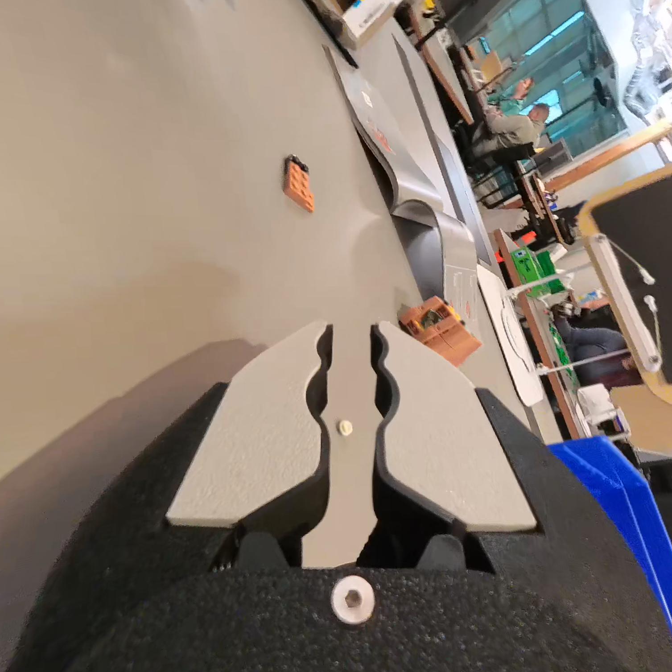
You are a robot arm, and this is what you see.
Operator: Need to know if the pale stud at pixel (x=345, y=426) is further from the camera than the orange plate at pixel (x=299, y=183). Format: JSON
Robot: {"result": false}
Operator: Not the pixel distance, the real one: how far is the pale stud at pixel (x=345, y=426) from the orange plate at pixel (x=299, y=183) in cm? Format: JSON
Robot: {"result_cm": 16.0}
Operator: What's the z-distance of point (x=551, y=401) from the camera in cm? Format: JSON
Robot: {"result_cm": 172.0}
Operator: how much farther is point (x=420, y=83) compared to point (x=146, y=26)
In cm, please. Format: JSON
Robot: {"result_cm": 51.2}
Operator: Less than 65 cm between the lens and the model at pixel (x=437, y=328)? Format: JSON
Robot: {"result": true}
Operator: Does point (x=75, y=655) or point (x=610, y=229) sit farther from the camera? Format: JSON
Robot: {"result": "point (x=610, y=229)"}
